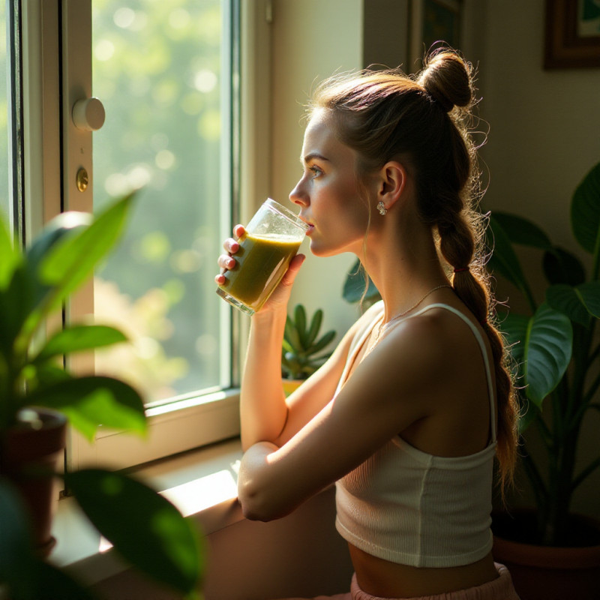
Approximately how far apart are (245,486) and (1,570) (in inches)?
31.1

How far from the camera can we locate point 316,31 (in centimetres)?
180

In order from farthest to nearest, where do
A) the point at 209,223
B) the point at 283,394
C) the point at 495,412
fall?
the point at 209,223 → the point at 283,394 → the point at 495,412

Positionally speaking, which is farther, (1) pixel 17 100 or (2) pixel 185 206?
(2) pixel 185 206

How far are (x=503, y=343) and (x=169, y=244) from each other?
806 millimetres

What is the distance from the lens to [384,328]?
4.23 ft

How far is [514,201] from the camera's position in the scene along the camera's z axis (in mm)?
2264

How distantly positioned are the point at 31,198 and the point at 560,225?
1617 mm

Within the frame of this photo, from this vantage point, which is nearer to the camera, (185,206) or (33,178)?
(33,178)

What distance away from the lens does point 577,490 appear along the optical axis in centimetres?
219

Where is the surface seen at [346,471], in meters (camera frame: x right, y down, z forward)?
(0.07, 0.28, 1.10)

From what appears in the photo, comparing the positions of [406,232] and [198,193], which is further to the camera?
[198,193]

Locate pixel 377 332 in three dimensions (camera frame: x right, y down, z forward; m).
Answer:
(0.16, 0.07, 1.37)

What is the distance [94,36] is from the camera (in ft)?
4.48

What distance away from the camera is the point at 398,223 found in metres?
1.26

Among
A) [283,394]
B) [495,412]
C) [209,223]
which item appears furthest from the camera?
[209,223]

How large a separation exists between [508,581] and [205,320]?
0.95 meters

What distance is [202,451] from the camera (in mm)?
1692

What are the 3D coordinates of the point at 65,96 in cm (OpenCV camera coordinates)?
(-45, -39, 130)

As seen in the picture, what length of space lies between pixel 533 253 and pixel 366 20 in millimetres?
951

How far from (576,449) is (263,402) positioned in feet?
3.65

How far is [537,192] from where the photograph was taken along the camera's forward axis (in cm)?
222

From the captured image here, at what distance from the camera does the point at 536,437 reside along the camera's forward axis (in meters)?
2.25
